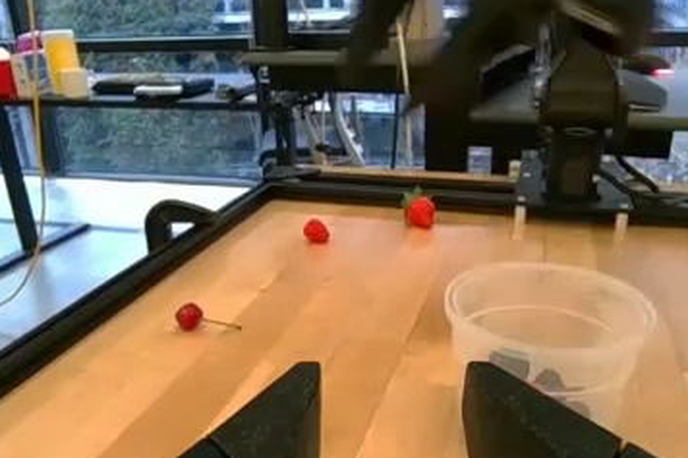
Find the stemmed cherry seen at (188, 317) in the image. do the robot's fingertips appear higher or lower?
lower
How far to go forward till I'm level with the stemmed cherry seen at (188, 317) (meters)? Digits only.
0.350
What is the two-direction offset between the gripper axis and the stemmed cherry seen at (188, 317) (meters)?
left: 0.129 / down: 0.134
